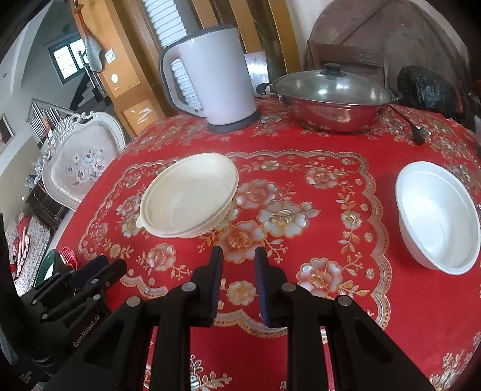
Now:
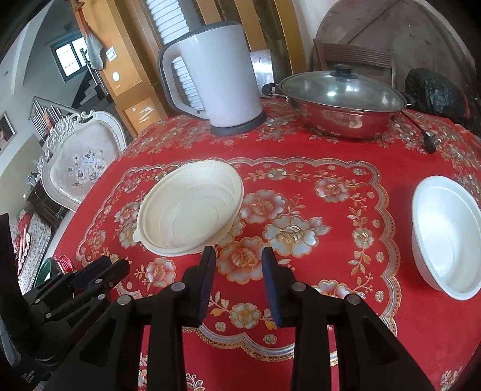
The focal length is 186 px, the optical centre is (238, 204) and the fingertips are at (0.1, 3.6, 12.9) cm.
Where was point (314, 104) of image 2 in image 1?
[305, 100]
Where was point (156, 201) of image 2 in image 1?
[156, 193]
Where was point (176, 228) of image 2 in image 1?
[176, 216]
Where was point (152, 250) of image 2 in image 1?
[154, 234]
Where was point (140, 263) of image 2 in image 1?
[141, 250]
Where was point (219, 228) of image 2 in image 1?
[216, 214]
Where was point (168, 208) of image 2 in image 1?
[168, 199]
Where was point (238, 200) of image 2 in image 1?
[234, 189]
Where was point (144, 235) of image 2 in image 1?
[147, 222]
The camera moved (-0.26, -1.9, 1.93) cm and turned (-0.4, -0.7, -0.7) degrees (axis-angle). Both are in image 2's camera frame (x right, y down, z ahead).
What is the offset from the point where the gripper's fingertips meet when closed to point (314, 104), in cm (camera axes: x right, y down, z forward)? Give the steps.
In image 1: (305, 100)
Lens distortion: too large to triangulate
Depth ≈ 24.0 cm
Right of the camera ≈ 11.7 cm
Down from the camera ≈ -15.5 cm
From the fingertips = (right, down, depth) - fingertips = (11.7, -15.5, 24.0) - (0.1, 3.6, 12.9) = (11.6, -19.1, 11.1) cm
Between the fingers? no
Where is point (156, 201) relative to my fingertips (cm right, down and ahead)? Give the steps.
In image 1: (156, 193)
Lens distortion: too large to triangulate
Depth ≈ 24.8 cm
Right of the camera ≈ -11.8 cm
Down from the camera ≈ -0.4 cm
From the fingertips = (right, down, depth) - fingertips = (-11.8, -0.4, 24.8) - (0.1, 3.6, 12.9) = (-11.9, -4.0, 11.9) cm
Between the fingers? no
